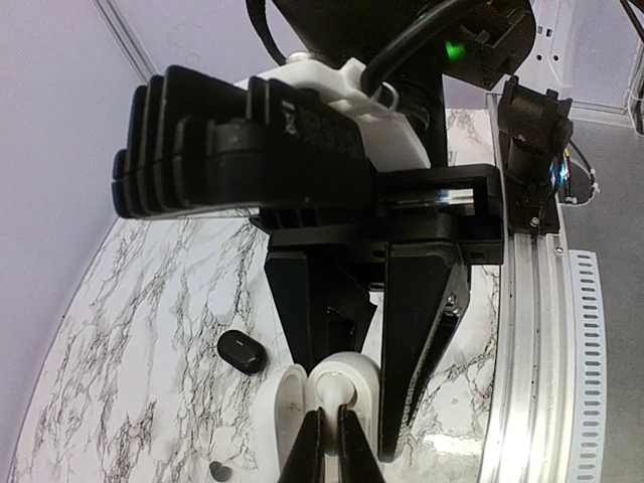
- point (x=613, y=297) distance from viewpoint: 28.9 cm
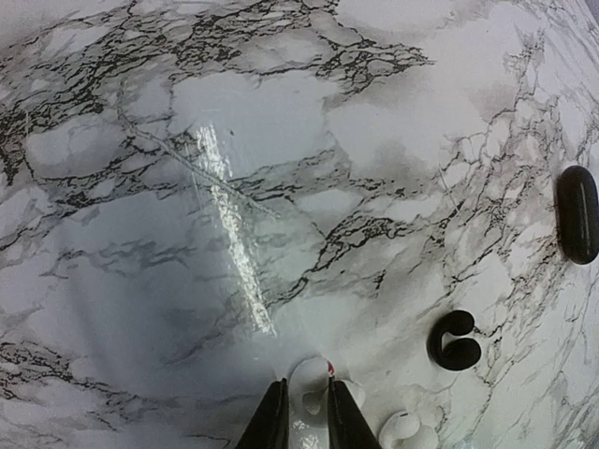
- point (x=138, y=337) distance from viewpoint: 8.9 cm
